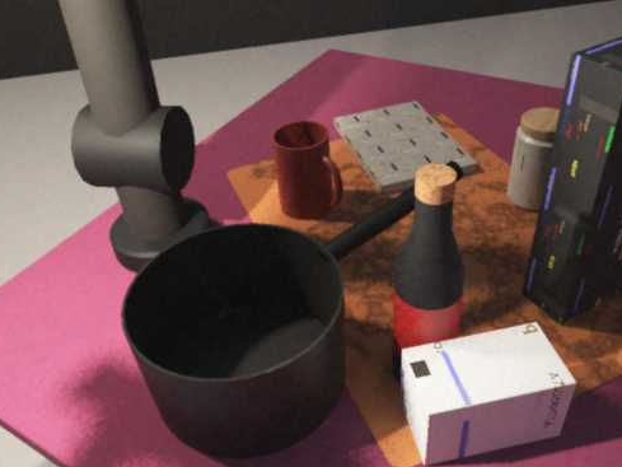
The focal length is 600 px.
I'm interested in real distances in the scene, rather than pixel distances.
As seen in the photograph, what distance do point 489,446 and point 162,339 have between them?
33.3 centimetres

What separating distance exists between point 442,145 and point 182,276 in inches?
18.12

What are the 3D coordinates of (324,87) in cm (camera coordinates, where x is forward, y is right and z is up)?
(111.7, 2.6, 27.0)

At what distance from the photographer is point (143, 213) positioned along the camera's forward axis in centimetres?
71.5

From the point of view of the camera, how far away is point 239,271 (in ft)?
2.146

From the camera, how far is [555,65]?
2527 millimetres

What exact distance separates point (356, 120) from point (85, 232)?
17.66 inches

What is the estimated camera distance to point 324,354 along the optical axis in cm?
50.7

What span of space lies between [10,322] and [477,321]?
1.736 ft

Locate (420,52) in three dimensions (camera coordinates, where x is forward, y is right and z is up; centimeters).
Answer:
(273.0, 49.2, 81.2)

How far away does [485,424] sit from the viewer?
0.497 m

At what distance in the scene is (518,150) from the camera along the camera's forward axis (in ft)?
2.458

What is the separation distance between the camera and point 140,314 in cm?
57.4

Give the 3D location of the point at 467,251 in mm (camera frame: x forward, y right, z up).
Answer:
(733, 190, -22)

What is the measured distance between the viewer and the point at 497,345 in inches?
20.45

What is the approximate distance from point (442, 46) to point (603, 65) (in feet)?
7.975

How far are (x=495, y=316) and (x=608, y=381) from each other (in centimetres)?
12.5

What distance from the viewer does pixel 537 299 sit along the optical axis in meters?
0.649
